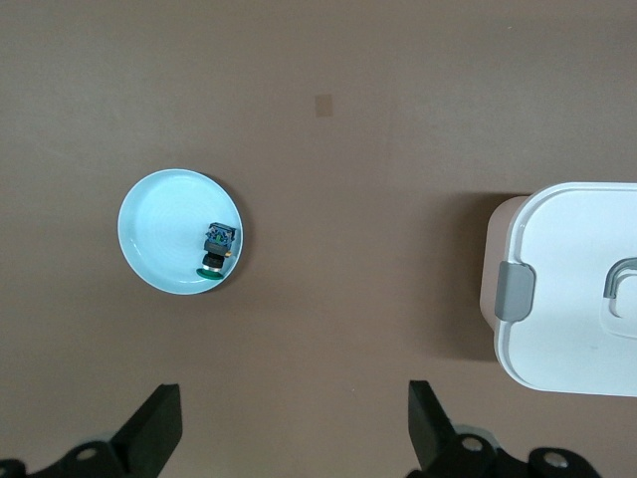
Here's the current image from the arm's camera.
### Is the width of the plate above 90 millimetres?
yes

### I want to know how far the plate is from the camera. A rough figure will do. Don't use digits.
five hundred sixty-seven millimetres

